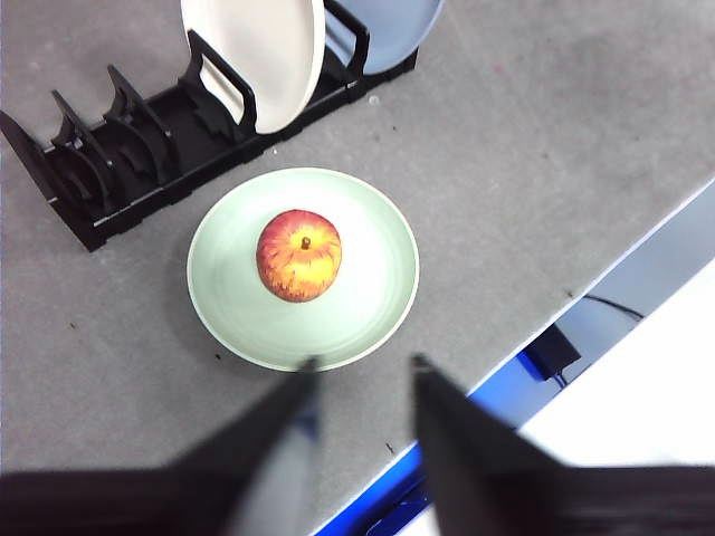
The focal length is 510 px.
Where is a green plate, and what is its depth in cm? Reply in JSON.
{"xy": [339, 326], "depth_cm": 43.6}
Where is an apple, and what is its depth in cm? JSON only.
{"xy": [298, 251], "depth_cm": 39.7}
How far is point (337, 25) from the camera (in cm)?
55.8
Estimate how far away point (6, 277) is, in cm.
44.2
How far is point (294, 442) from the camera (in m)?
0.097
